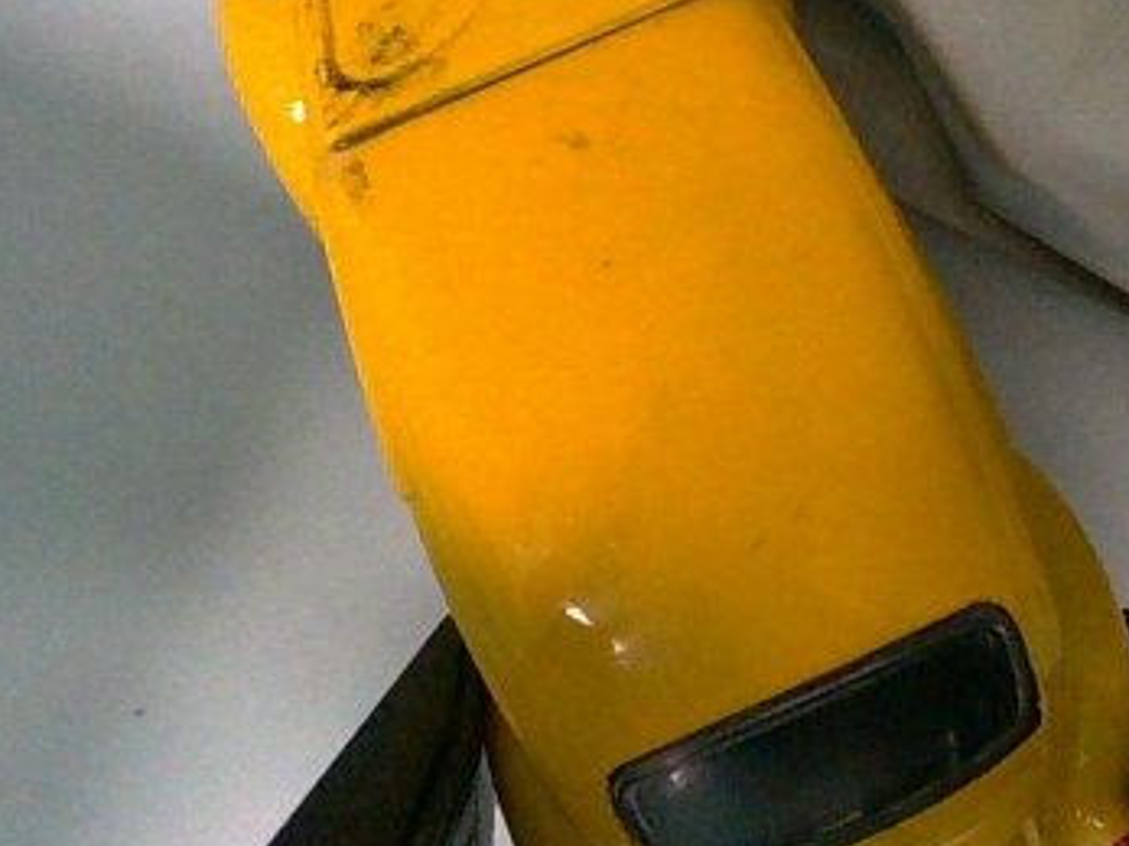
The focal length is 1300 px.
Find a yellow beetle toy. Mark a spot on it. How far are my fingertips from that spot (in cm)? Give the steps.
Where the fingertips would meet: at (779, 628), depth: about 10.2 cm
Yellow beetle toy: at (671, 499), depth: about 7.3 cm
Ahead = object depth - fingertip depth = 7.3 - 10.2 = -2.9 cm
Right of the fingertips: about -0.9 cm
Down from the fingertips: about -1.3 cm
Total distance = sqrt(ahead^2 + right^2 + down^2) = sqrt((-2.9)^2 + (-0.9)^2 + (-1.3)^2) = 3.3 cm
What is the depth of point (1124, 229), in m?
0.110
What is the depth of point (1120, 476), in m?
0.131
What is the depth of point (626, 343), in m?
0.075
